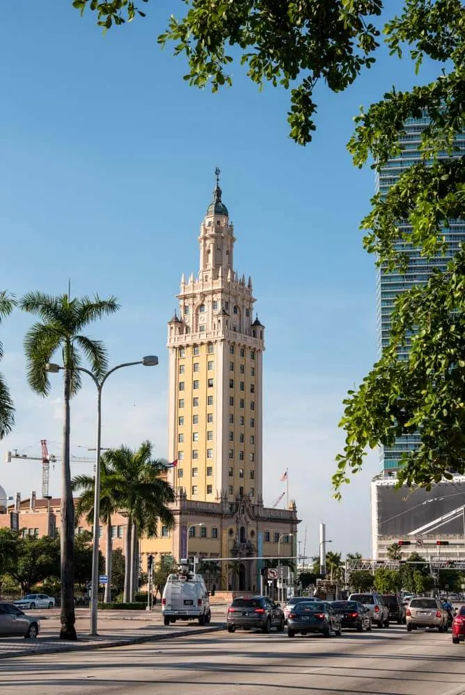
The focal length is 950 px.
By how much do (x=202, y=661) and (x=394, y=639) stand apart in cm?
1468

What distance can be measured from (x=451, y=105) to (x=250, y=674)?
13.2 metres

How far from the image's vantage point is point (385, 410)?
12.4 metres

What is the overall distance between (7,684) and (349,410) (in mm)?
10024

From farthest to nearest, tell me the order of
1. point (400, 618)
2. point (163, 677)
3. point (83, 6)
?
point (400, 618) → point (163, 677) → point (83, 6)

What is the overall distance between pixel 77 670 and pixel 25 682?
3413mm

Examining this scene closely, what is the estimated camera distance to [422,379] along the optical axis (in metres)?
12.2

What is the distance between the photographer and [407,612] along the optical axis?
44750mm

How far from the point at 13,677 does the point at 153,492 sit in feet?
162

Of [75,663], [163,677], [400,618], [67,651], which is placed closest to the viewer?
[163,677]

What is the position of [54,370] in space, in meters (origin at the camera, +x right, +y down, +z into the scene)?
(-6.55, 0.83, 35.12)

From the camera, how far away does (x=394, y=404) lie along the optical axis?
487 inches

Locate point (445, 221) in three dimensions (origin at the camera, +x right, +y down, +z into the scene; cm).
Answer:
(271, -161, 1211)

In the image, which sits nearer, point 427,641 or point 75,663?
point 75,663

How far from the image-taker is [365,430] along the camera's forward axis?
1228 centimetres

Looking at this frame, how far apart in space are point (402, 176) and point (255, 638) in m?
26.4

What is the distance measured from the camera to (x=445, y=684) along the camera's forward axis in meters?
19.3

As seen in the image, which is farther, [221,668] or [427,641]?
[427,641]

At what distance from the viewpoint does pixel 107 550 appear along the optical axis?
7056 centimetres

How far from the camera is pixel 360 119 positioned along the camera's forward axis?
45.6ft

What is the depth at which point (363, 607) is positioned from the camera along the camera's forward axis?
44.7 metres

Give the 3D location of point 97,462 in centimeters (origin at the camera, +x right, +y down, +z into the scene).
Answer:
(-531, 454, 3756)

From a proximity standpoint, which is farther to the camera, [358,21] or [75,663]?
[75,663]
